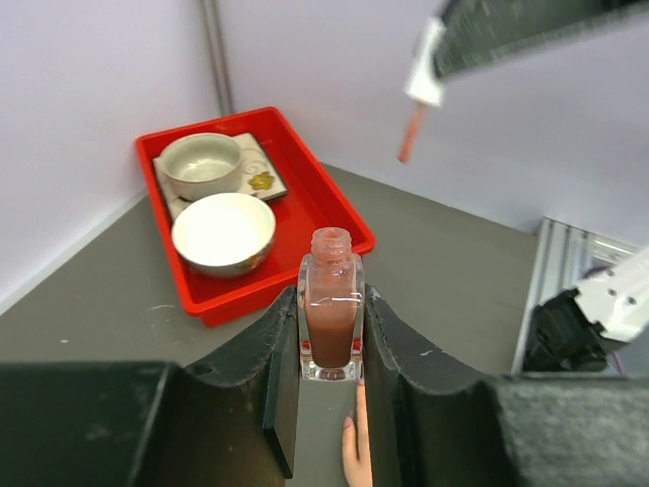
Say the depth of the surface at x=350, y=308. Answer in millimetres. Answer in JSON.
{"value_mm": 115}

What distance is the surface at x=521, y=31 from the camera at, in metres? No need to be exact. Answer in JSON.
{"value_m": 0.15}

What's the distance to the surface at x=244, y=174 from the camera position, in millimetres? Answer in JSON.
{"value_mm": 774}

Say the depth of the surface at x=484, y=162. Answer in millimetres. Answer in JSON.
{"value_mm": 726}

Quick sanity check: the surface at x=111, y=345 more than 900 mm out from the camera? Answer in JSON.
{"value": false}

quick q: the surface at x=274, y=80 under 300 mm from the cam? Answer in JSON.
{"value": false}

